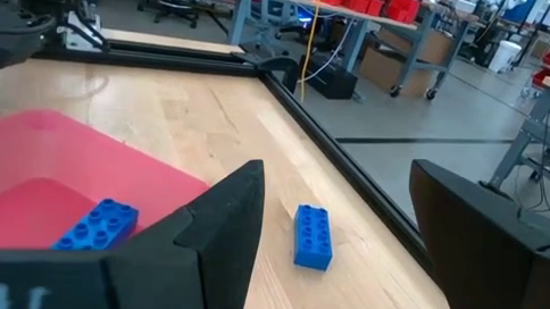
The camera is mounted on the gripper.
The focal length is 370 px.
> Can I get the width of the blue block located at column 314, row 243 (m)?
0.032
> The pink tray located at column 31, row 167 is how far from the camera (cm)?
32.6
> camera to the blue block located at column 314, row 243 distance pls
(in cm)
33.9
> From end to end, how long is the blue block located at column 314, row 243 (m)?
0.061
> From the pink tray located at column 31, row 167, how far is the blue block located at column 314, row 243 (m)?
0.264
